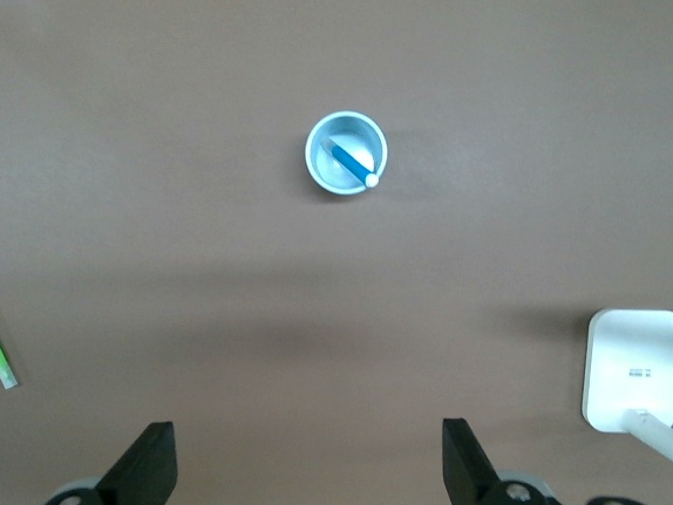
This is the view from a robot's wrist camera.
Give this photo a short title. Tabletop from a gripper's view
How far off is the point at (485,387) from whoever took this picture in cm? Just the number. 61.2
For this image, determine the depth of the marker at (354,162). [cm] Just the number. 53.2
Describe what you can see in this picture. A light blue cup with a blue and white marker-like stick in it sits on a plain brownish-grey surface, with a white device at the right, a green and white object at the left edge and two dark gripper fingers at the bottom.
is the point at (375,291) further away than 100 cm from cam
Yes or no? no
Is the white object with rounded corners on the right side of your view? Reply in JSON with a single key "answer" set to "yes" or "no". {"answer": "yes"}
